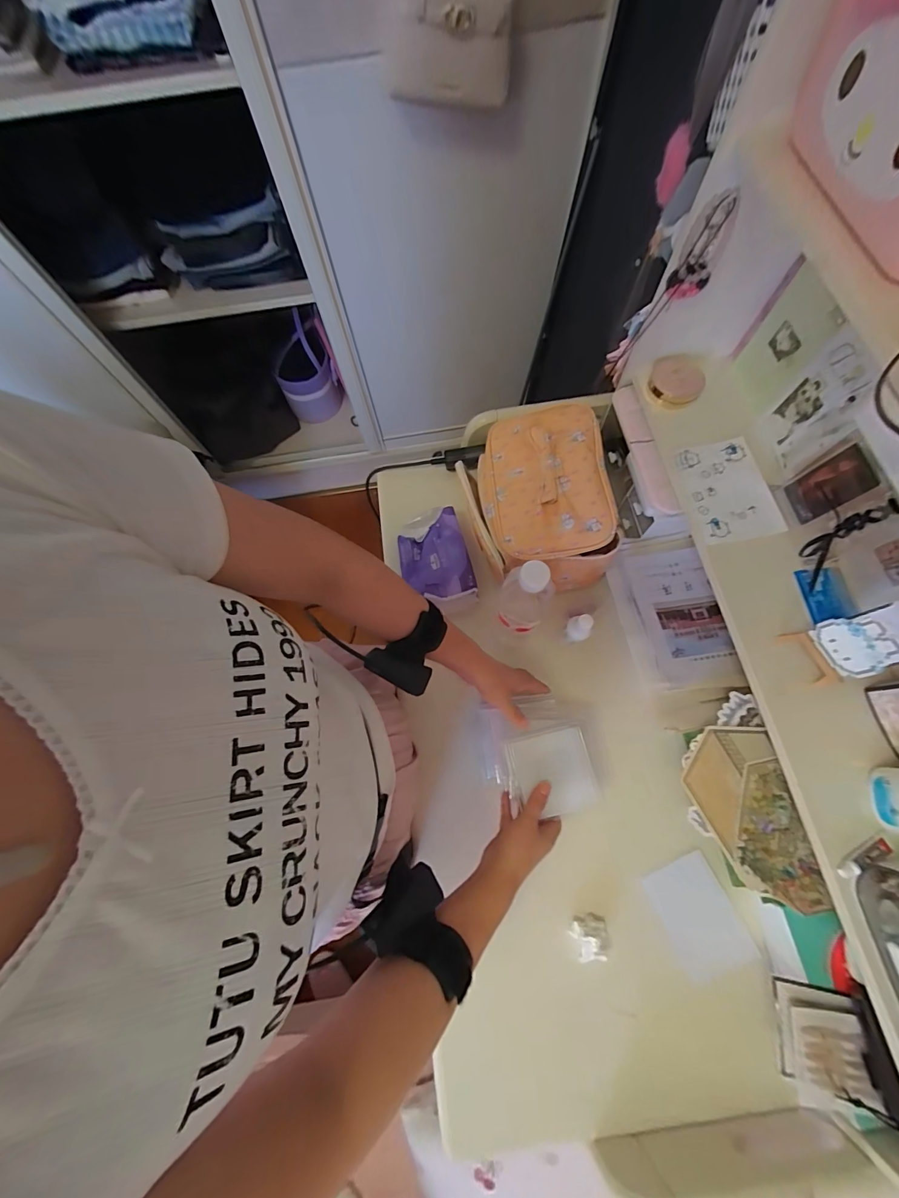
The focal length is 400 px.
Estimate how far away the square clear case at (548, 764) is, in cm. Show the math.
Edge pixels: (506, 773), (595, 773)
True size ≈ 10.8 cm
Apparent size = 595 − 506 = 89 px
Depth = focal length × true size / apparent size = 400 × 10.8 / 89 = 48.5 cm
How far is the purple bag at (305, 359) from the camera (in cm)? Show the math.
Edge pixels: (292, 310), (340, 410)
True size ≈ 39.0 cm
Apparent size = √((340 − 292)² + (410 − 310)²) = 111 px
Depth = focal length × true size / apparent size = 400 × 39.0 / 111 = 140.5 cm
